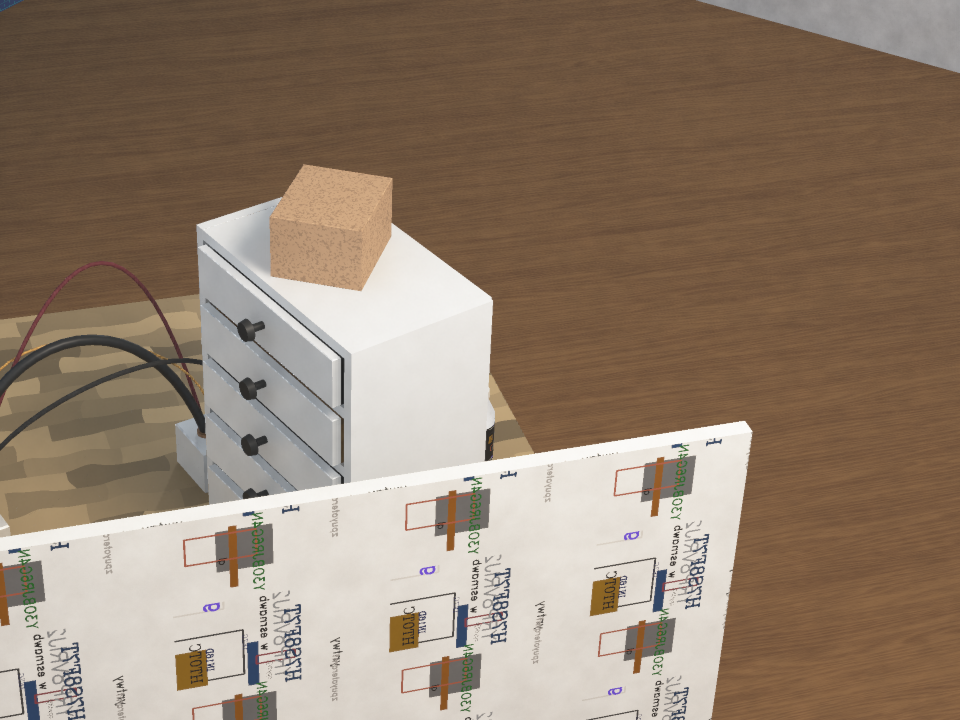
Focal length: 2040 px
**Question:** How far back from the lens is the surface at (297, 394)? Report lengths in meters. Use a full sentence.
**Answer:** Relative to the camera, the surface at (297, 394) sits at a depth of 2.39 m.

**Question:** Say whether the box located at (331, 227) is located less than 4 m from the camera that shot this.
**Answer:** Yep.

**Question:** Compared with the surface at (814, 235), is the surface at (802, 539) closer to the camera?
**Answer:** Yep.

**Question:** From where this photo was taken, how far away is the surface at (95, 442)? Report lengths in meters. Use a full sentence.
**Answer:** The distance between the camera and the surface at (95, 442) comes out to 2.84 m.

